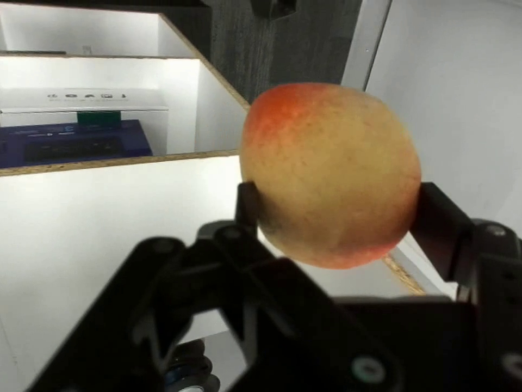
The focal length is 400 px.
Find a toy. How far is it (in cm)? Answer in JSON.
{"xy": [330, 175], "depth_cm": 14.5}
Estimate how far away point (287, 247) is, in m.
0.16
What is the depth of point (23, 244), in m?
0.34
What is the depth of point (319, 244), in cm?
15.0
